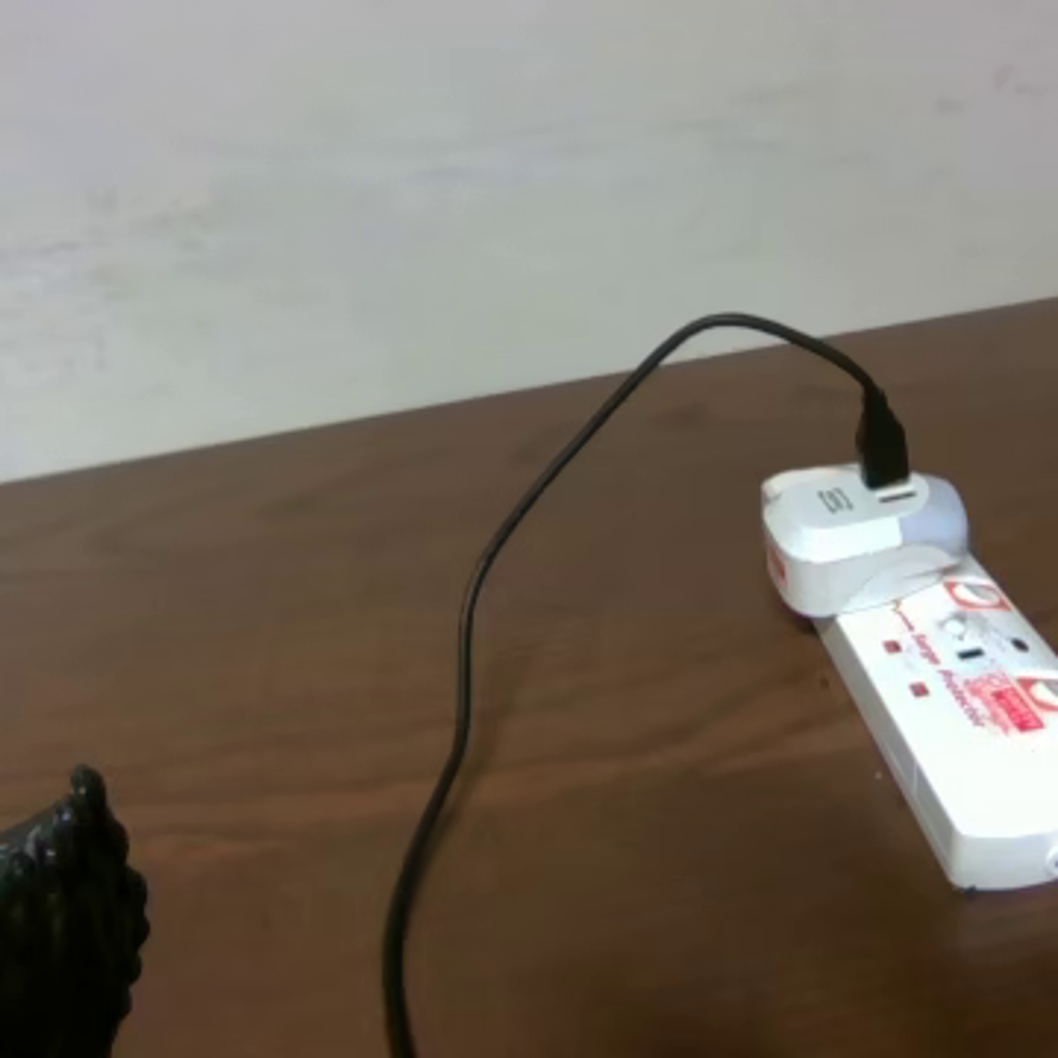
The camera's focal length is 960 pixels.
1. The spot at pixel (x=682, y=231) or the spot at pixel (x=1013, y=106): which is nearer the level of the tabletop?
spot at pixel (x=682, y=231)
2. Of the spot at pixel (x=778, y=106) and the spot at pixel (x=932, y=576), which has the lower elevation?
spot at pixel (x=932, y=576)
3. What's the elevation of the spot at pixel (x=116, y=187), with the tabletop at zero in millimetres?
167
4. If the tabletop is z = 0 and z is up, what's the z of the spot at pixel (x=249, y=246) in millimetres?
121
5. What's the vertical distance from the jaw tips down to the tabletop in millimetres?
165
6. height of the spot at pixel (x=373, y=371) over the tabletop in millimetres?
32
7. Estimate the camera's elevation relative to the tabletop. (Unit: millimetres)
243
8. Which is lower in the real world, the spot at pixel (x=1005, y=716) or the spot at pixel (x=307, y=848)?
spot at pixel (x=307, y=848)
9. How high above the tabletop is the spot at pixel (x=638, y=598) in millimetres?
0
